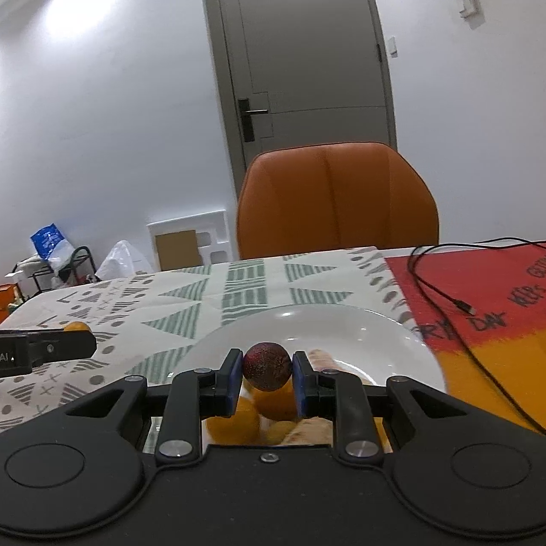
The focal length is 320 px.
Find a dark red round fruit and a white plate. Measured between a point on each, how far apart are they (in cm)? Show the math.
Dark red round fruit: pixel (266, 367), depth ≈ 12.4 cm
White plate: pixel (372, 346), depth ≈ 25.4 cm
Difference across the image ≈ 9.0 cm
Depth difference = 25.4 − 12.4 = 13.0 cm
Distance = √(difference across the image² + depth difference²) = √(9.0² + 13.0²) = 15.8 cm
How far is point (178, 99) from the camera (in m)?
1.423
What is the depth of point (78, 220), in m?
1.715
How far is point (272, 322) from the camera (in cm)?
29.4
